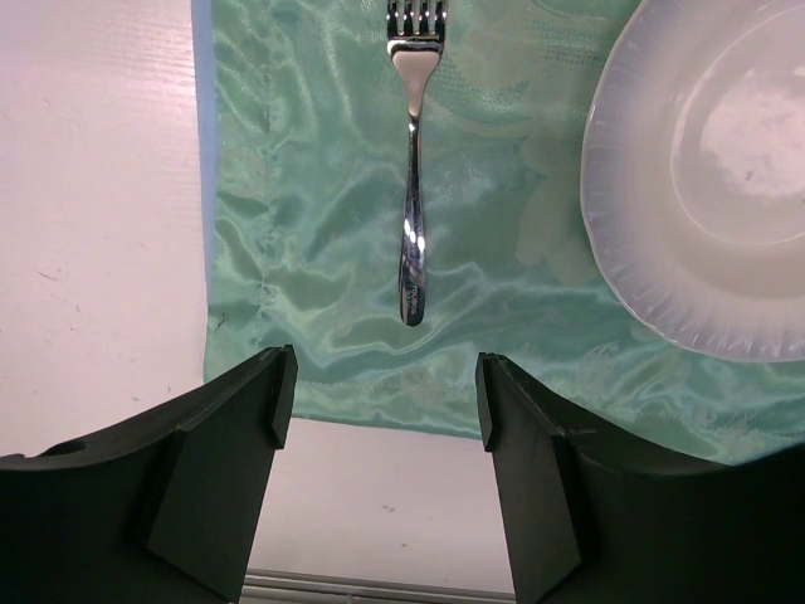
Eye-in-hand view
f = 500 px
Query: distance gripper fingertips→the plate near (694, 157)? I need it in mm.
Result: 186 millimetres
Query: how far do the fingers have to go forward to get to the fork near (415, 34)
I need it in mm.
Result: 149 millimetres
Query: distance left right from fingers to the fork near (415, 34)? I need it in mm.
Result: right: 11 millimetres
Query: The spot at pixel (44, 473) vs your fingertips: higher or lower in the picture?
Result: lower
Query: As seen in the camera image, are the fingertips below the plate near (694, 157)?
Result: yes
